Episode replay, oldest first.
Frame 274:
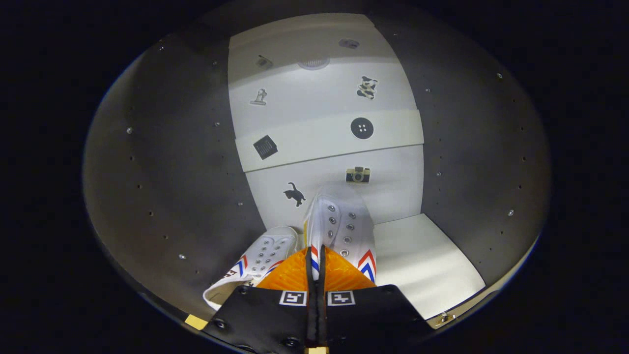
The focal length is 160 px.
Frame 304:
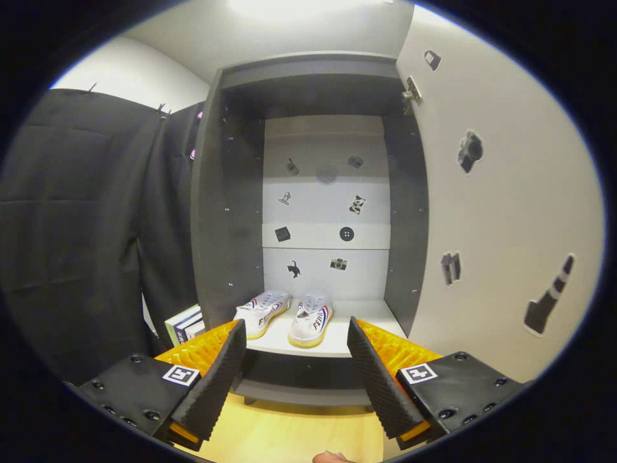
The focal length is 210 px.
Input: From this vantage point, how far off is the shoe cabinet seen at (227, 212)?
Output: Close to 37.2 centimeters.
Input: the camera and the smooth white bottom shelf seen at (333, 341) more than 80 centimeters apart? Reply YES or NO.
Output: NO
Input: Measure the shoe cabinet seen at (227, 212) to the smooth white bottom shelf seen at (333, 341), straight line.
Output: 33.6 centimeters or so.
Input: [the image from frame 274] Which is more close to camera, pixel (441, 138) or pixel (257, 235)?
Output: Pixel (441, 138) is in front.
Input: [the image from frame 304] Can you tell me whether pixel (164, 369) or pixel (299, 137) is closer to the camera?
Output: The closer one is pixel (164, 369).
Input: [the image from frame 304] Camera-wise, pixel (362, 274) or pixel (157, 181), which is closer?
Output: I'd say pixel (362, 274).
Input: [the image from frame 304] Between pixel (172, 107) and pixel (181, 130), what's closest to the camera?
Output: Pixel (181, 130) sits closer.
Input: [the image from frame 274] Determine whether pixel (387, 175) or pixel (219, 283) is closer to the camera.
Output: It looks like pixel (219, 283) is nearer.
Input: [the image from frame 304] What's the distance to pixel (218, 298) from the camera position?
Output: Somewhere near 32.1 centimeters.
